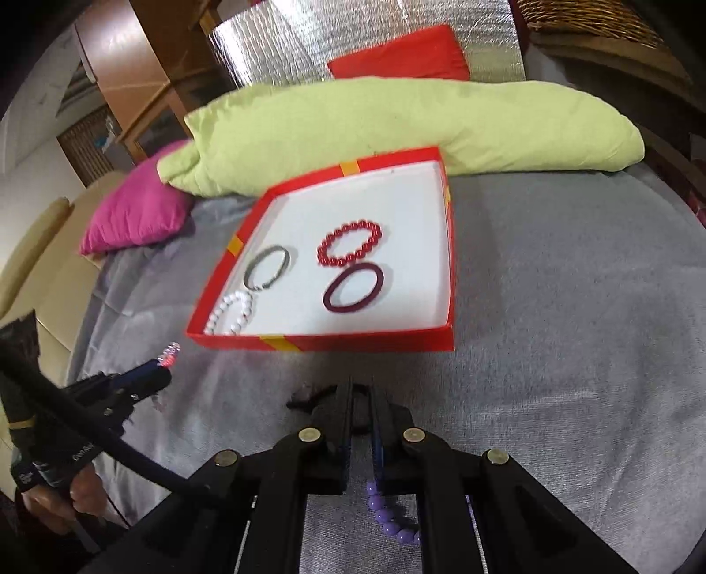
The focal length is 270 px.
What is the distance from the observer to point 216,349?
0.256m

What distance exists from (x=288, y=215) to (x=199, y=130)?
298 millimetres

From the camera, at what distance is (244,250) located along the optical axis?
0.340m

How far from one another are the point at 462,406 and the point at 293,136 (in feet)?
1.253

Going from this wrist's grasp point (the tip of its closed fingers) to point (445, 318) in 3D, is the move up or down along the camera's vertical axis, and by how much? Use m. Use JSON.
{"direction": "up", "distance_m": 0.032}

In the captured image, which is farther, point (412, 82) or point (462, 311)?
point (412, 82)

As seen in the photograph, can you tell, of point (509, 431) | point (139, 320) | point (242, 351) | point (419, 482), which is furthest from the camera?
point (139, 320)

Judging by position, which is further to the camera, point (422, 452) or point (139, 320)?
point (139, 320)

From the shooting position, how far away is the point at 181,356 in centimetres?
26.9

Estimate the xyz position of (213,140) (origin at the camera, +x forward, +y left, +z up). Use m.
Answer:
(0.355, 0.252, 0.299)

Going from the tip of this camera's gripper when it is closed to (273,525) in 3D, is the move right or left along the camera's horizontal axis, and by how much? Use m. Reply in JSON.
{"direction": "left", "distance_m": 0.019}

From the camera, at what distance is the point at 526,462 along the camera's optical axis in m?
0.114

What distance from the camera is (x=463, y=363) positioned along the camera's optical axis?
0.541 feet

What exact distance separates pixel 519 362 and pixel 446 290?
7.6 cm

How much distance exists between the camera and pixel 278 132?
320 millimetres

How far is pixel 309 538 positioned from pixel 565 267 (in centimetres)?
27.8

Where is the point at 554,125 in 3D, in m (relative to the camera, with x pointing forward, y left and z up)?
(0.206, -0.243, 0.229)

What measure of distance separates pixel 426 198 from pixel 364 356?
0.612ft

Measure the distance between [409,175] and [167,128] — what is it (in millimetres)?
969

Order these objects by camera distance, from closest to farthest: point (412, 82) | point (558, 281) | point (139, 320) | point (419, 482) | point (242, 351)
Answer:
1. point (419, 482)
2. point (558, 281)
3. point (242, 351)
4. point (412, 82)
5. point (139, 320)

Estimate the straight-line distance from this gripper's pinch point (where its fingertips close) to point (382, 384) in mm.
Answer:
51

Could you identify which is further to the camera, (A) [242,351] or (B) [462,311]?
(A) [242,351]

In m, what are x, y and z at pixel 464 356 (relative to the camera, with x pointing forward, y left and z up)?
(0.167, -0.070, -0.030)

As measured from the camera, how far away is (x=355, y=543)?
117 millimetres

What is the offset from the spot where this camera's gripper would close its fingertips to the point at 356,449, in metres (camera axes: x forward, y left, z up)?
(0.025, 0.002, -0.050)

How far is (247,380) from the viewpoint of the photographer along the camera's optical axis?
216mm

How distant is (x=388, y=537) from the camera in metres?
0.115
